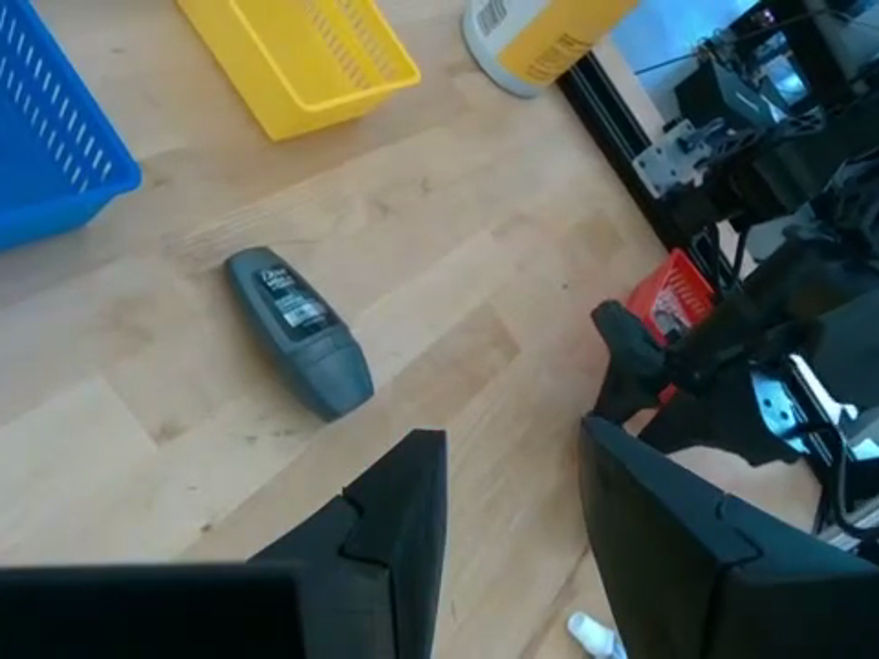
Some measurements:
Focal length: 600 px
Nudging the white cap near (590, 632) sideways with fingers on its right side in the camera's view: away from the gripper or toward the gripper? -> Toward the gripper
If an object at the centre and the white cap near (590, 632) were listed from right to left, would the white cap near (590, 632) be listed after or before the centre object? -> Before
